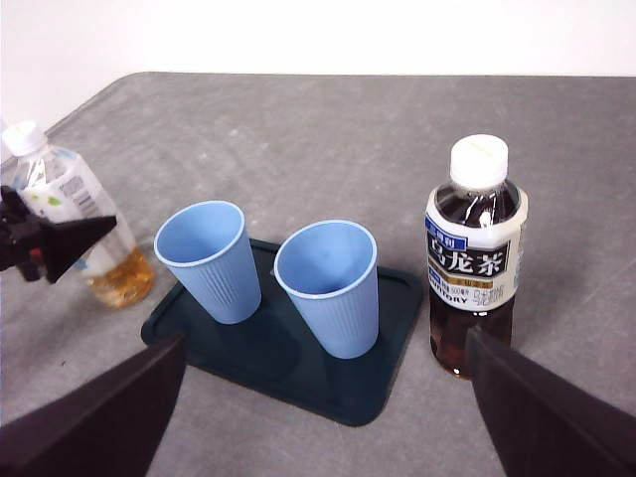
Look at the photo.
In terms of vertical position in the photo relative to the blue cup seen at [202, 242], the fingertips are further down.
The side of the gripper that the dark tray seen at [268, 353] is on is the left.
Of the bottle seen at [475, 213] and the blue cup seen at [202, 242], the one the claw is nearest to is the bottle.
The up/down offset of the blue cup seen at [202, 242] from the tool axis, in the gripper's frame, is 0.094 metres down.
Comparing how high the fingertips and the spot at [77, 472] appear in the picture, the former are higher.
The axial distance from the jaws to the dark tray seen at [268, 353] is 0.250 metres.
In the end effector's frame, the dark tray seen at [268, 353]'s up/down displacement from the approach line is 0.183 metres down.
